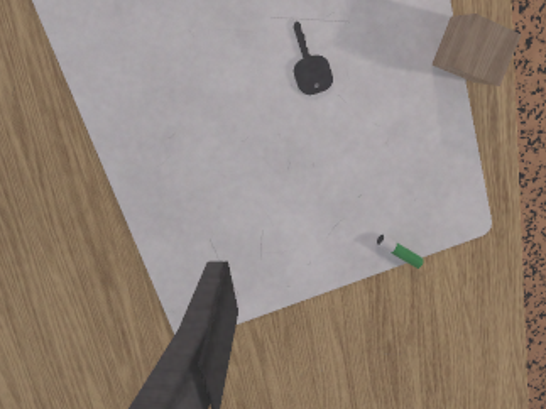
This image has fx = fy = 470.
Looking at the image, is the block situated on the gripper's left or right?
Answer:
right
How far must the jaws travel forward to reach the level of the battery? (in meters) Digits only.
Answer:
0.207
so is point (114, 264) left of the tool tip or what
(yes/no)
Answer:
yes
how far ahead along the gripper direction is the key
(in meters) Digits only.
Answer:
0.244
In gripper-forward terms, how far away is the block from the tips? (in meters) Digits only.
Answer:
0.232
which way to nudge the arm for the key, left or right
Answer:
left
In this picture, point (480, 239) is left of the gripper or right?
Answer:
right
